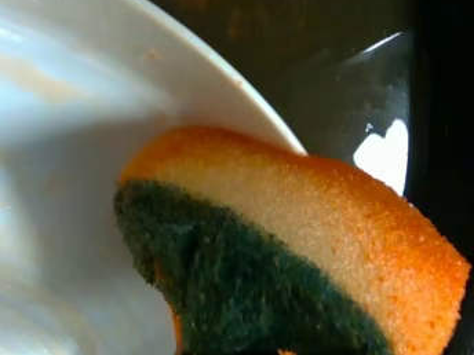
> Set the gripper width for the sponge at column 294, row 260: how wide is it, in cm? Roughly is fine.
3cm
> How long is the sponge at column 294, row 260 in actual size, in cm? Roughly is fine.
My estimate is 5cm.
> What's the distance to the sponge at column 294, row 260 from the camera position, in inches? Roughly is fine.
That's 2in.
